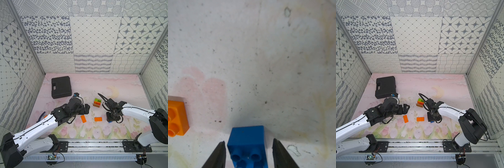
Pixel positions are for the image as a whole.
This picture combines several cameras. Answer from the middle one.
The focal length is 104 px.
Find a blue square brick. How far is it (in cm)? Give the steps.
Location: (247, 148)
Opposite edges: (229, 153), (265, 149)
Size in pixels = sqrt((265 - 229)^2 + (153 - 149)^2) = 36 px
Real size ≈ 2.9 cm
Distance = focal length * real size / size in pixels = 104 * 2.9 / 36 = 8.4 cm
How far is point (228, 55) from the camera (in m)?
0.079
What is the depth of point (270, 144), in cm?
10.9
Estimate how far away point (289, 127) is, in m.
0.098
